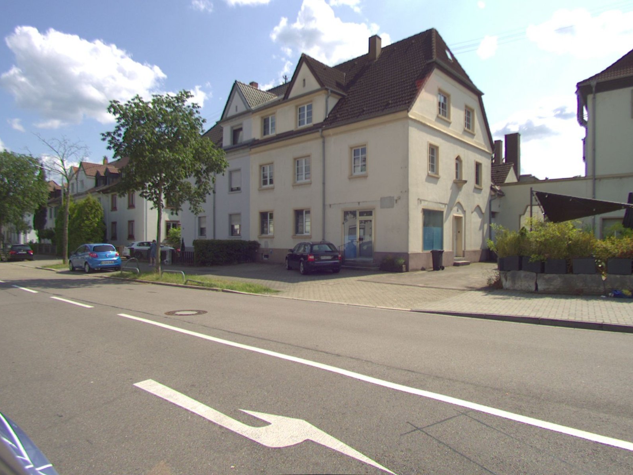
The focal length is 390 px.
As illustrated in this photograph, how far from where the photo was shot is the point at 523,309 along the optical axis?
8541 millimetres

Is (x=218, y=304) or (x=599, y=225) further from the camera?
(x=599, y=225)

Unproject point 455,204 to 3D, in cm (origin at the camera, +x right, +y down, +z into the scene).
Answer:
(762, -178, 2146)

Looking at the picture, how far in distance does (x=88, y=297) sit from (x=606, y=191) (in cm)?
2644

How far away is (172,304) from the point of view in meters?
9.68

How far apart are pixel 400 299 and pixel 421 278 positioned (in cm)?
531

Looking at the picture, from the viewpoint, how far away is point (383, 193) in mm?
18877

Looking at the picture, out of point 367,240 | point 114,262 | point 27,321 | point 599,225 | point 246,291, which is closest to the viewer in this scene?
point 27,321

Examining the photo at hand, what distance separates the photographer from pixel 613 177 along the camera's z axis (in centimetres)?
2251

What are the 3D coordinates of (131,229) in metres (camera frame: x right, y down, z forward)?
(-18.69, -0.82, 40.29)

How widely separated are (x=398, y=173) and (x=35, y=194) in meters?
42.9

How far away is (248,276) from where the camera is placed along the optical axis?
17850 millimetres

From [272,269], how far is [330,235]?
3540 mm

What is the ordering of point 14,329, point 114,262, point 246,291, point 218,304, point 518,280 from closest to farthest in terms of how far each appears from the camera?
point 14,329, point 218,304, point 518,280, point 246,291, point 114,262

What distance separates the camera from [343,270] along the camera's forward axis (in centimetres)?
1923

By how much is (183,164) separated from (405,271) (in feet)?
33.9

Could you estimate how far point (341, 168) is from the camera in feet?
67.8

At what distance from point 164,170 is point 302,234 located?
944 cm

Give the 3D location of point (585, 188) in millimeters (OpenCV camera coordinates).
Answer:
(16248, -2890, 23480)

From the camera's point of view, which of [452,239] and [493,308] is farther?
[452,239]

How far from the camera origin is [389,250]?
18.7 meters

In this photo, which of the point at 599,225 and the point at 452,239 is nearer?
the point at 452,239

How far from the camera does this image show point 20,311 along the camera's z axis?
893 centimetres
